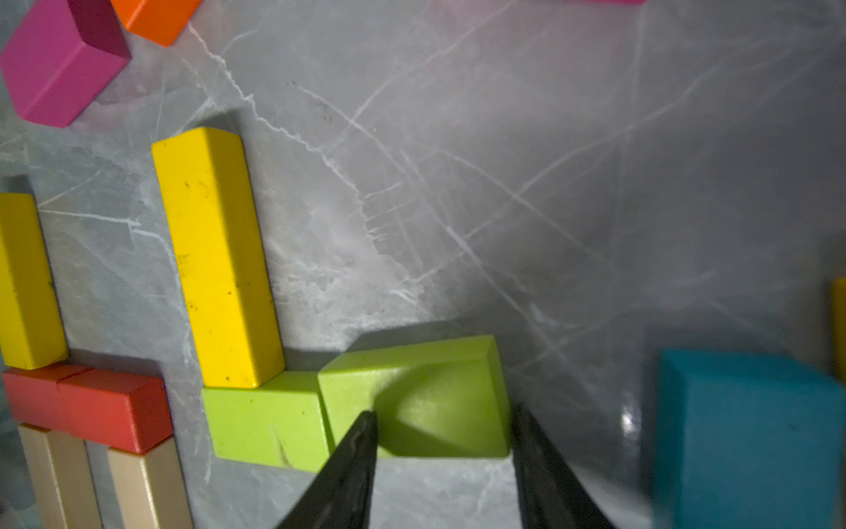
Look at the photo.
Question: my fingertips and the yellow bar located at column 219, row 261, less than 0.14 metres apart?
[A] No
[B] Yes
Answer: [B] Yes

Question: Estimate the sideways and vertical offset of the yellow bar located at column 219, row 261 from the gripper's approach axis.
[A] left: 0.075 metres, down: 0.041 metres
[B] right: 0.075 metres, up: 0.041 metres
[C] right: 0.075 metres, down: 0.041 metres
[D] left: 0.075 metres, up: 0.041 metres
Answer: [D] left: 0.075 metres, up: 0.041 metres

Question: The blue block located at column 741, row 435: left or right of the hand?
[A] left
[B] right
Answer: [B] right

